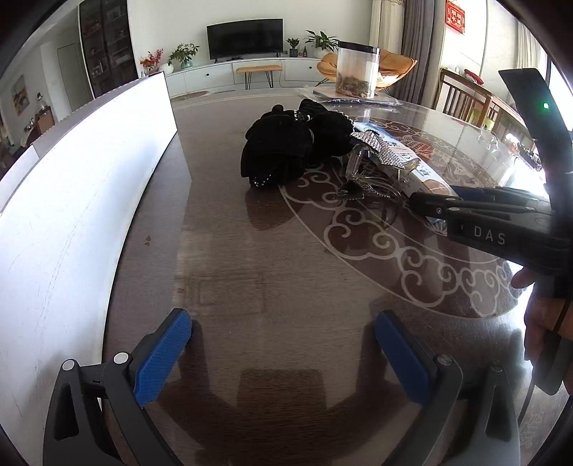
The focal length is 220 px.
Question: Say which is nearer to the lens: the point at column 295, row 79 or the point at column 112, row 287.
Answer: The point at column 112, row 287

Question: Say which is nearer to the lens: the point at column 254, row 238 or the point at column 215, row 414.
Answer: The point at column 215, row 414

Question: Say which is nearer to the lens: the point at column 234, row 223 or the point at column 267, row 412.
Answer: The point at column 267, row 412

Question: What's the camera depth reading for the point at column 300, row 244?
Answer: Around 14.7 centimeters

Question: how far the point at column 295, row 79 from the point at column 215, row 414
Answer: Around 291.7 centimeters

